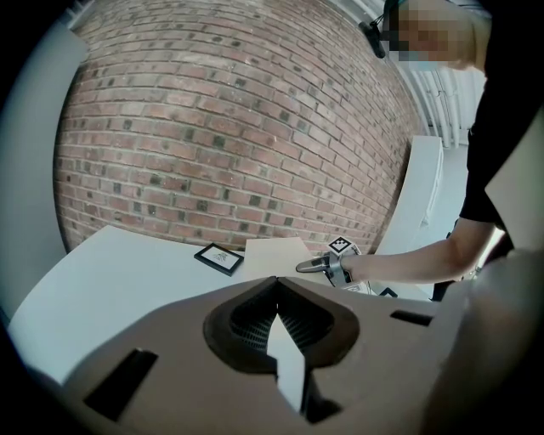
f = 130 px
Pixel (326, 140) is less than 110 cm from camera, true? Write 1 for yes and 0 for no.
1
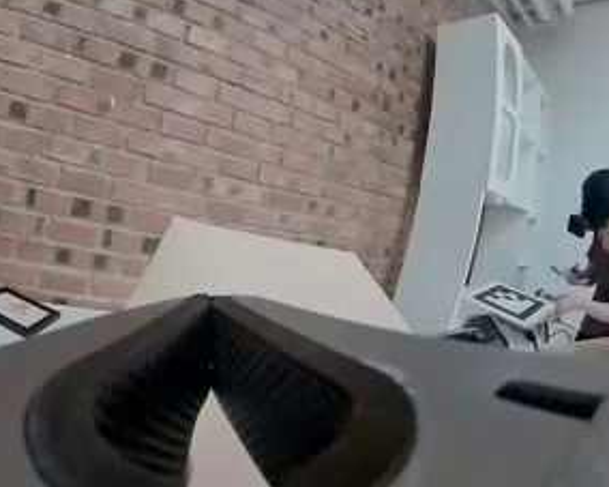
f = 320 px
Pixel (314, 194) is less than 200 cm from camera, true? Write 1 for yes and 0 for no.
1
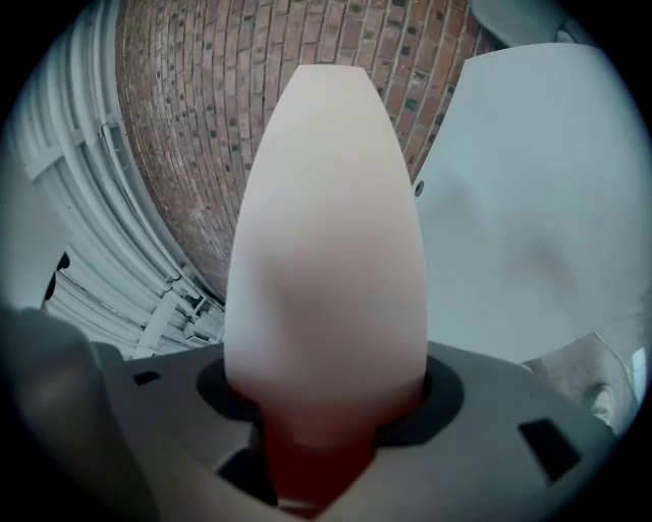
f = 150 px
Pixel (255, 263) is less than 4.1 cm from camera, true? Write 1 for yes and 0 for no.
0
